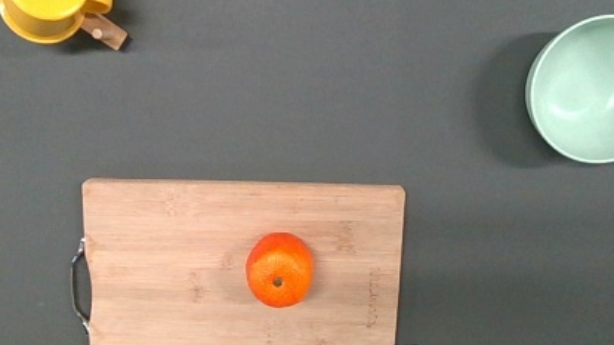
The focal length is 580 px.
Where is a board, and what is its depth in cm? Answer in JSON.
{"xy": [169, 280], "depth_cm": 61.3}
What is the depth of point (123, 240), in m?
0.606
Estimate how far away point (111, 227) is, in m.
0.603
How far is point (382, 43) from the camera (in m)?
0.570
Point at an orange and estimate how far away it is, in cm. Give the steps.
Location: (281, 270)
Endpoints: (280, 233), (280, 307)
Size in pixels = 307 - 233 = 74 px
True size ≈ 7.2 cm
Distance = focal length · true size / size in pixels = 580 · 7.2 / 74 = 56.4 cm
